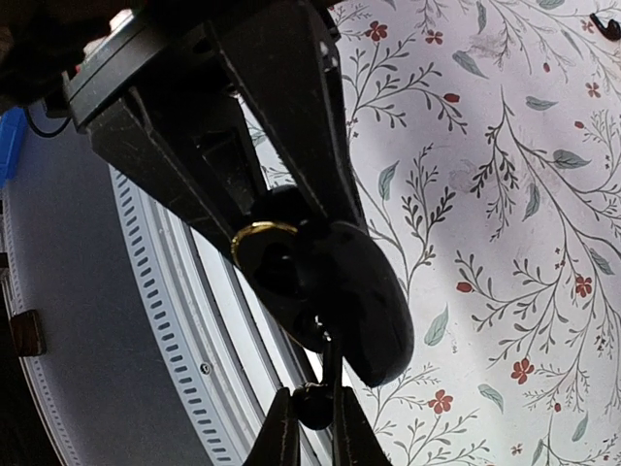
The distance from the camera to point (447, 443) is 20.0 cm.
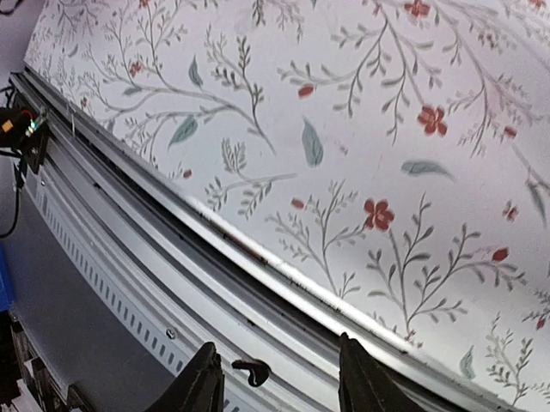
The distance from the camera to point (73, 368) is 34.8 cm.
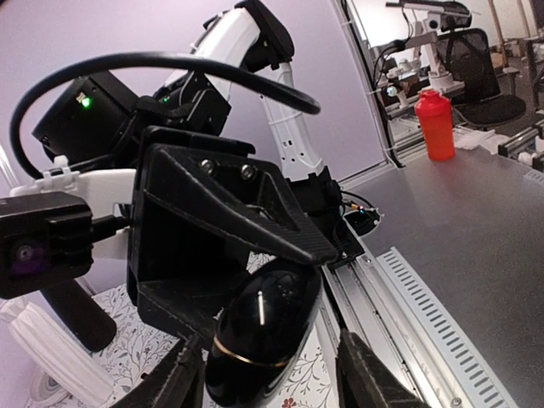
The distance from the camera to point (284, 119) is 46.0 cm.
